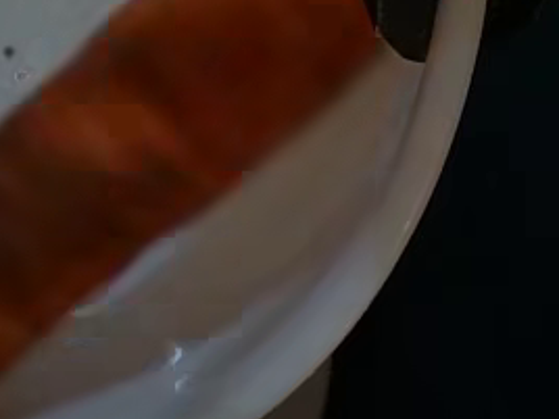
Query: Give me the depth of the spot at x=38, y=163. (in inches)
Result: Around 4.9 in.
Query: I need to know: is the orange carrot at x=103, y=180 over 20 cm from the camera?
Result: No.
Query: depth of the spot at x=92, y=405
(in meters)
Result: 0.133 m.
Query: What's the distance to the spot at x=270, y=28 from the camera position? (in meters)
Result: I'd say 0.110 m.
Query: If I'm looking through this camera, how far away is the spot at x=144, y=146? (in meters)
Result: The depth is 0.120 m.
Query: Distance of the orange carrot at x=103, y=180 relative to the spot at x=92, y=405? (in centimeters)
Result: Approximately 3.6 cm.
